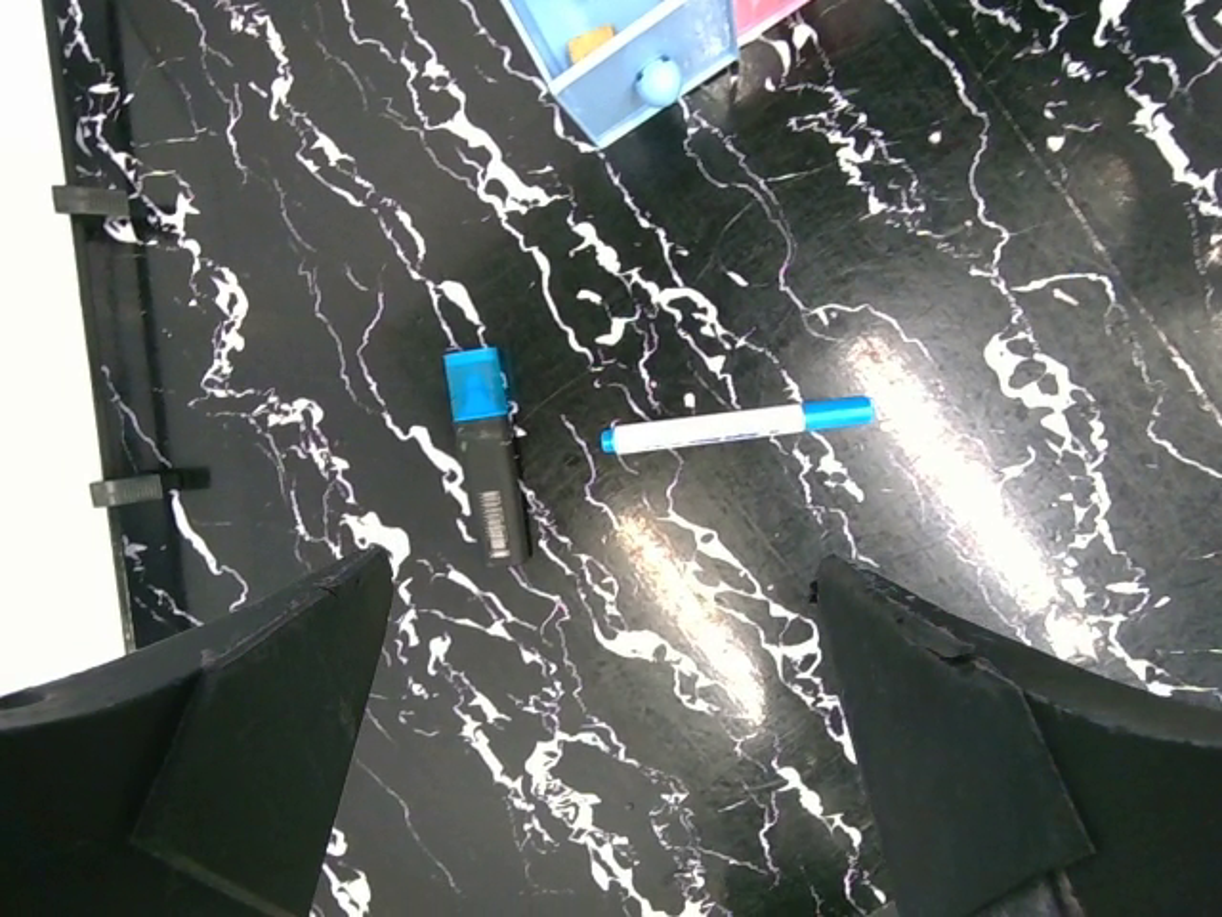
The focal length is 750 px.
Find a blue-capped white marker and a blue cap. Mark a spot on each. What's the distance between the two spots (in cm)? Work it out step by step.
Blue-capped white marker: pixel (842, 411), depth ≈ 33.1 cm
Blue cap: pixel (472, 371), depth ≈ 35.1 cm
Gap across the image ≈ 17.0 cm
Depth gap = 35.1 - 33.1 = 2.0 cm
Total distance = √(gap across the image² + depth gap²) = √(17.0² + 2.0²) = 17.1 cm
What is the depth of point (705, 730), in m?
0.367
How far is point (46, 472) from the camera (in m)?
0.363
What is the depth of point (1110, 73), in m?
0.307
